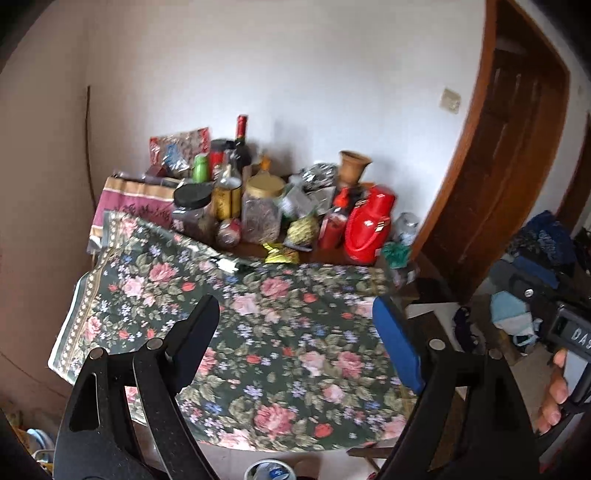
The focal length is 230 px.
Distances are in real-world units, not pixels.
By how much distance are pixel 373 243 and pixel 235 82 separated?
0.581 m

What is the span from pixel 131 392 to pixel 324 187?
0.731 meters

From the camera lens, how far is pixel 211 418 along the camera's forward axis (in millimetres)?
236

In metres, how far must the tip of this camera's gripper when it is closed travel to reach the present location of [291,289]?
0.330

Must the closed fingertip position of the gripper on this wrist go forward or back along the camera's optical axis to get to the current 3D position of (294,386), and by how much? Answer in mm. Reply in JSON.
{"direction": "forward", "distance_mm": 171}

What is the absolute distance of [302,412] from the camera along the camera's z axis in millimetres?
267

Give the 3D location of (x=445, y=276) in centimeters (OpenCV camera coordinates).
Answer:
(120.2, 31.0, 151.7)

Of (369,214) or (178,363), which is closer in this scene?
(178,363)

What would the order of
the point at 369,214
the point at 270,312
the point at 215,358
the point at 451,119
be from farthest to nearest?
1. the point at 451,119
2. the point at 369,214
3. the point at 270,312
4. the point at 215,358

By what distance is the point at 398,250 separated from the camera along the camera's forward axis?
76.5 centimetres

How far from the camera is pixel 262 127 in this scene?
0.627 m

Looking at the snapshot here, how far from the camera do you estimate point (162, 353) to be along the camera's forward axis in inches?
2.51

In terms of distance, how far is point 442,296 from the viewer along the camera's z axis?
1386 millimetres

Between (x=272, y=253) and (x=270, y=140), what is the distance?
0.369 metres

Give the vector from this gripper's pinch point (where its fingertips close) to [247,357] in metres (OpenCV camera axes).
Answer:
(-0.078, 0.161, 0.198)

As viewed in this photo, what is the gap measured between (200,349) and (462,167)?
1802mm

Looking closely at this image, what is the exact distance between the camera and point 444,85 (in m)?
0.506

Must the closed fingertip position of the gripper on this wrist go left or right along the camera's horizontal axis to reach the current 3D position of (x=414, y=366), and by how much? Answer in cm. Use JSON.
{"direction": "right", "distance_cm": 4.3}

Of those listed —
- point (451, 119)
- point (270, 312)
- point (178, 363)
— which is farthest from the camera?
point (451, 119)

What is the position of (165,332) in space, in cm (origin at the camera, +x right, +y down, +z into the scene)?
(-23.1, 16.8, 33.1)

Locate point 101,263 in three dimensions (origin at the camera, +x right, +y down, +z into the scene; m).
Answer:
(-0.427, 0.057, 0.362)

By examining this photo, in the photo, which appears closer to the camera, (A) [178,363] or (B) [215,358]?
(A) [178,363]

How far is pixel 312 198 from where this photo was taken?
2.211ft

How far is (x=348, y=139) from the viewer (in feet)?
2.172

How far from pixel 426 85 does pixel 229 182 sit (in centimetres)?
69.0

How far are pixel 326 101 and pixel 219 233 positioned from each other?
1.587 ft
